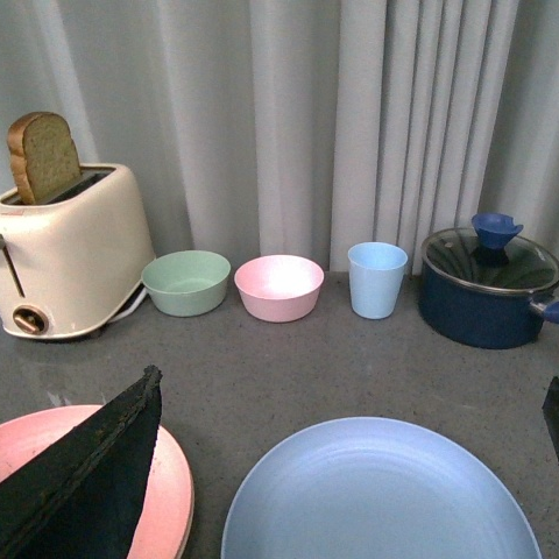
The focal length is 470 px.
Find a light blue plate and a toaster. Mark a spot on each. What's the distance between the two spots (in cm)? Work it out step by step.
Light blue plate: pixel (353, 488), depth ≈ 38.5 cm
Toaster: pixel (61, 261), depth ≈ 50.5 cm
Difference across the image ≈ 36.6 cm
Depth difference = 50.5 - 38.5 = 12.0 cm
Total distance = sqrt(difference across the image^2 + depth difference^2) = sqrt(36.6^2 + 12.0^2) = 38.5 cm
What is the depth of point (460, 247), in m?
0.608
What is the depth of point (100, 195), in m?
0.565
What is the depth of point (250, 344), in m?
0.565
